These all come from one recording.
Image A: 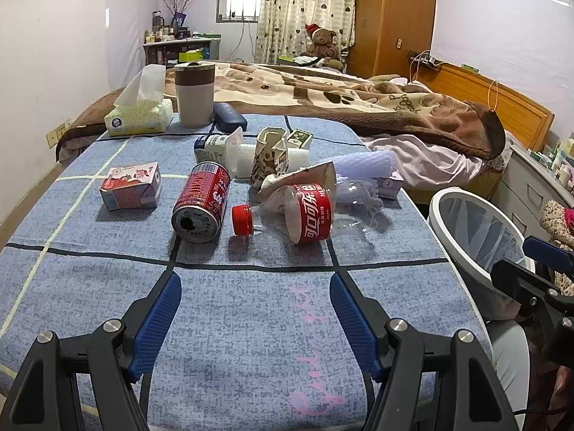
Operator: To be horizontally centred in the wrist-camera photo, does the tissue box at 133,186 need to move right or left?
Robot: Right
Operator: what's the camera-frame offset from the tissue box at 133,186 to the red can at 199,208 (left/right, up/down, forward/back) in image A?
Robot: Right 9.2 centimetres, down 2.6 centimetres, back 3.9 centimetres
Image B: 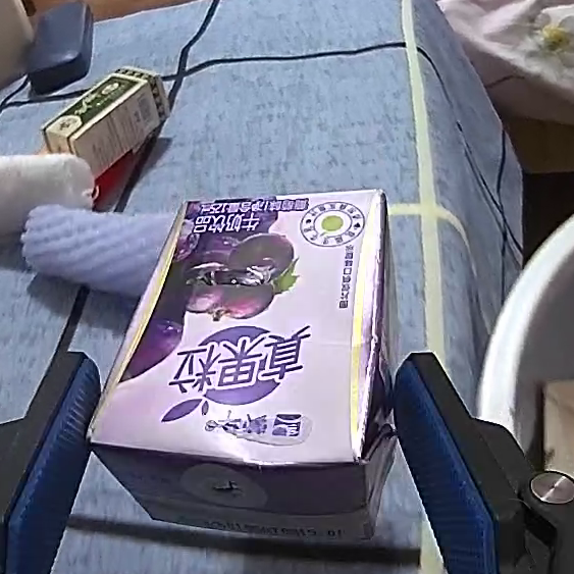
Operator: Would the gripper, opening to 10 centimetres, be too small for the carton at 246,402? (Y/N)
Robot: N
